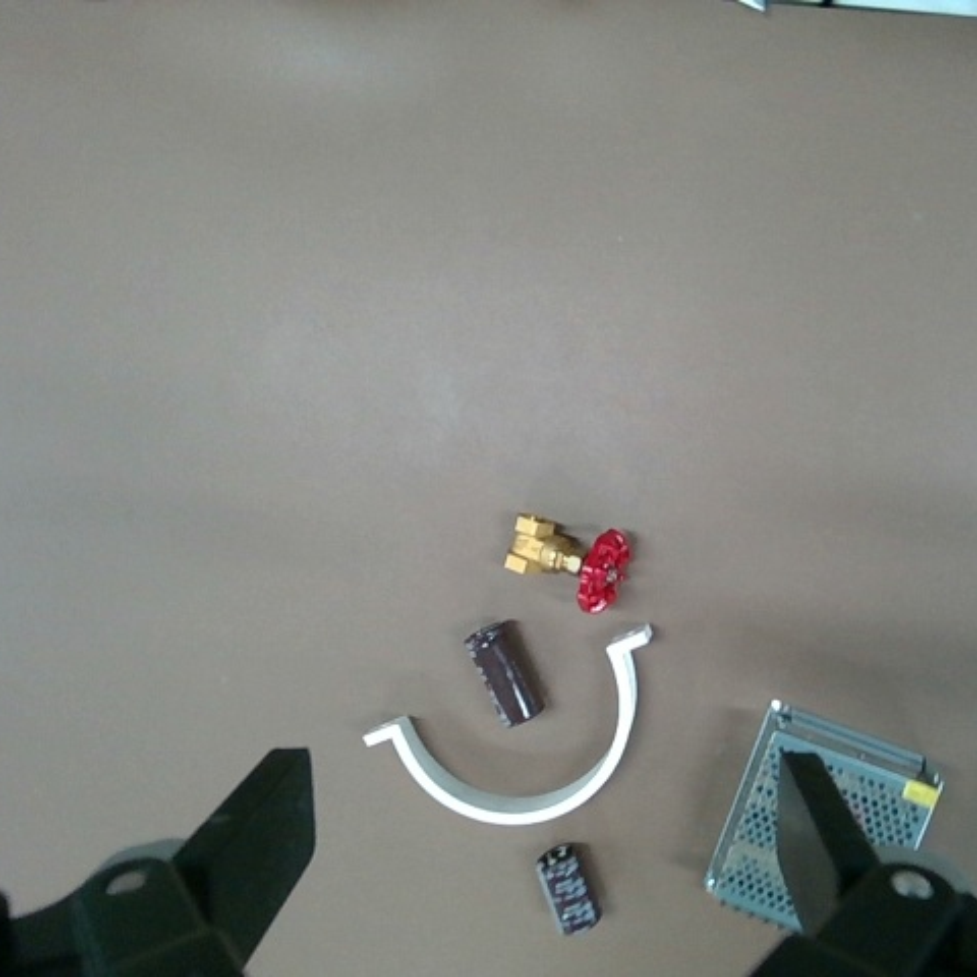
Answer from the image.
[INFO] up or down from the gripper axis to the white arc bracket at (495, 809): Down.
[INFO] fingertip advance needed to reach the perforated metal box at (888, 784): 27.4 cm.
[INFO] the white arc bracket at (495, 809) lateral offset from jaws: Left: 5.4 cm.
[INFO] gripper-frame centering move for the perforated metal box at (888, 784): Right: 17.8 cm, down: 12.7 cm.
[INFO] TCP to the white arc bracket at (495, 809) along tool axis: 32.8 cm.
